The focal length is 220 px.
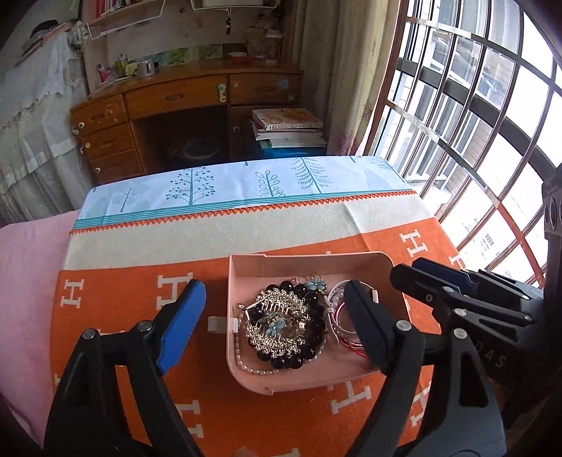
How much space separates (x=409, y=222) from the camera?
12.74 inches

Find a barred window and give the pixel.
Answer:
(491, 105)

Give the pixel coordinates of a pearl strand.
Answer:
(244,367)

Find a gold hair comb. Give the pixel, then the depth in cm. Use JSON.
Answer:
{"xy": [277, 316], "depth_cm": 19.6}

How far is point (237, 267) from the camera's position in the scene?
22.5 cm

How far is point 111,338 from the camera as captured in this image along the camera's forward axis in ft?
0.199

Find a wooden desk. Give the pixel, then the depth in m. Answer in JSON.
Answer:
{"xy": [182, 105], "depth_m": 0.827}

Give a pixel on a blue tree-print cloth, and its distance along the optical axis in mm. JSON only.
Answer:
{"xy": [246, 183], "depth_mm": 356}

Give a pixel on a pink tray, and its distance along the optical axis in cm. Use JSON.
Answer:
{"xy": [246, 267], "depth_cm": 22.4}

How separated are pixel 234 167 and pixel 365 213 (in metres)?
0.243

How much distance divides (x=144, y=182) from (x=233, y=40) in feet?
4.162

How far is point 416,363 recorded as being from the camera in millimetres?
50

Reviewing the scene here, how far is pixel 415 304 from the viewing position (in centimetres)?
22.7

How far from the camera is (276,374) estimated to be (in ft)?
0.565

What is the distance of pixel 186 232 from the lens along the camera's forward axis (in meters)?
0.280

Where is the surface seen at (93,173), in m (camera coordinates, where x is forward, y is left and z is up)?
(0.899, 1.060, 0.273)

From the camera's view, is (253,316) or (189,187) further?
(189,187)

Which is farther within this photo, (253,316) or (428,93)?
(428,93)

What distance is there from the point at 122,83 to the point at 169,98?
0.384 metres

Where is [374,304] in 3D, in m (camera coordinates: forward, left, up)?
(0.088, -0.046, -0.039)

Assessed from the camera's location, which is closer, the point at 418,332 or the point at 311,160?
the point at 418,332

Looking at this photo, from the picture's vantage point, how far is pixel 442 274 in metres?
0.125

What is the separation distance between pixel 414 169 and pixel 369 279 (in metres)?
0.638
